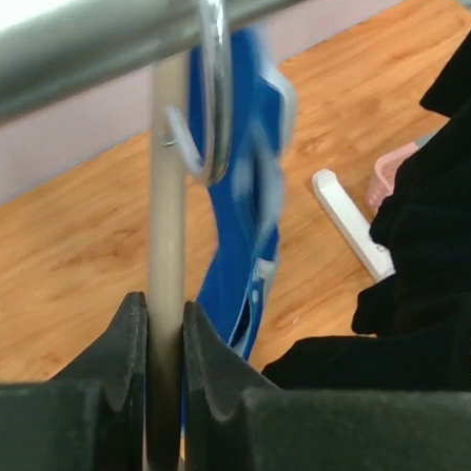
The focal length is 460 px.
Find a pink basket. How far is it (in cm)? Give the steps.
Pixel: (385, 169)
Edge pixels: (367, 205), (401, 147)
Size in pixels = √((401 − 367)² + (205 − 147)²) = 67 px
True size ≈ 8.3 cm
Distance = focal length × true size / size in pixels = 460 × 8.3 / 67 = 57.0 cm
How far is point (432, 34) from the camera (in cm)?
70.9
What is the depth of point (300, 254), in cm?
59.8
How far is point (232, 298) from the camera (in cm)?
17.9
